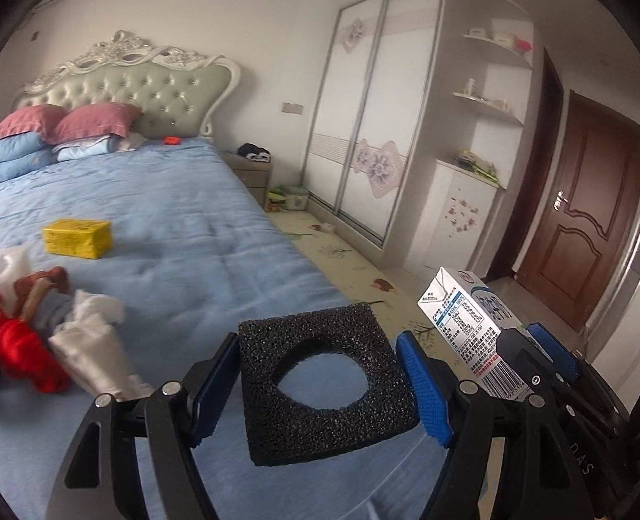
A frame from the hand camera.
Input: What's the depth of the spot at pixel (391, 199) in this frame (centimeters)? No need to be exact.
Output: 148 cm
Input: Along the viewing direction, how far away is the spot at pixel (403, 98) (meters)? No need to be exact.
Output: 1.28 m
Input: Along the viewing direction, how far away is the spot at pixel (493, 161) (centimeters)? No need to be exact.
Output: 130 cm
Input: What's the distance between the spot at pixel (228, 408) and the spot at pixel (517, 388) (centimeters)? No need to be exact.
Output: 18 cm
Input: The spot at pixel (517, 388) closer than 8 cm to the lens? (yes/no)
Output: No
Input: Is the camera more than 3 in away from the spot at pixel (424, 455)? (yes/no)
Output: Yes
